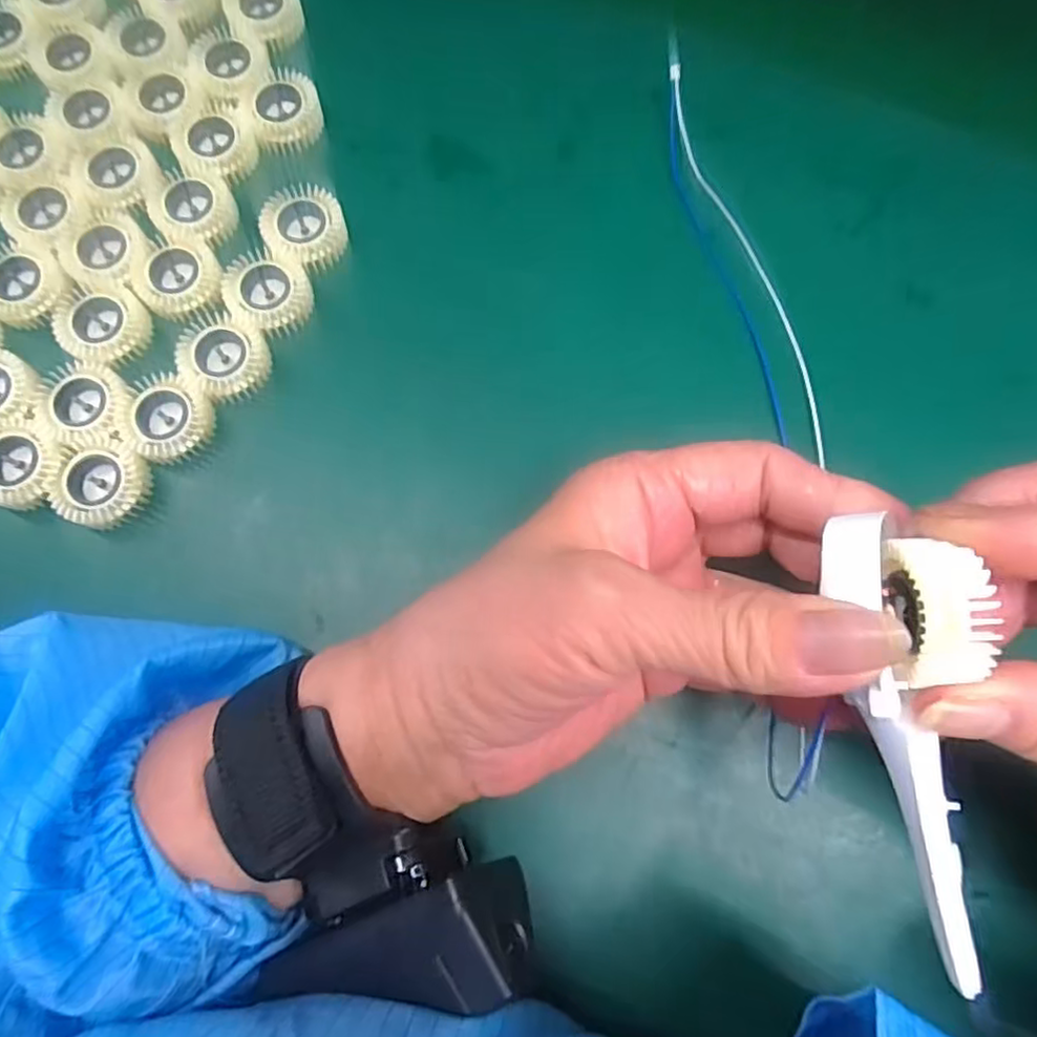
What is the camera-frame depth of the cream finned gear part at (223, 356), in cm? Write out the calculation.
Edges: (174, 356), (271, 356)
Actual size across the view: about 3.6 cm
Size in pixels = 271 - 174 = 97 px
Focal length: about 660 px
Depth = focal length * actual size / size in pixels = 660 * 3.6 / 97 = 24.5 cm
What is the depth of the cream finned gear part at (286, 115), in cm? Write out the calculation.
Edges: (284, 70), (284, 151)
Actual size across the view: about 3.4 cm
Size in pixels = 151 - 70 = 81 px
Depth = focal length * actual size / size in pixels = 660 * 3.4 / 81 = 27.7 cm
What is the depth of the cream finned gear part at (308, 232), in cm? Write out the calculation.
Edges: (258, 228), (347, 228)
Actual size across the view: about 3.5 cm
Size in pixels = 347 - 258 = 89 px
Depth = focal length * actual size / size in pixels = 660 * 3.5 / 89 = 26.0 cm
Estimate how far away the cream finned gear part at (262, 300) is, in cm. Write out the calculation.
Edges: (221, 296), (314, 296)
Actual size across the view: about 3.6 cm
Size in pixels = 314 - 221 = 93 px
Depth = focal length * actual size / size in pixels = 660 * 3.6 / 93 = 25.5 cm
